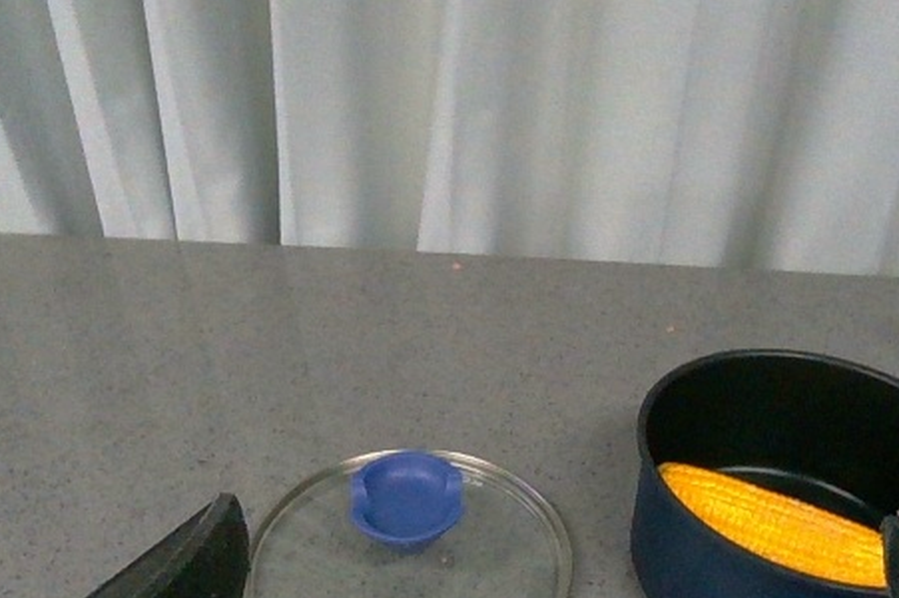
<question>What's the distance to the corn at (776, 527) from the camera position? No need to be exact.</question>
<answer>about 0.37 m</answer>
<question>Lateral offset, tool tip to the corn at (776, 527)? No need to be exact.</question>
<answer>0.13 m right</answer>
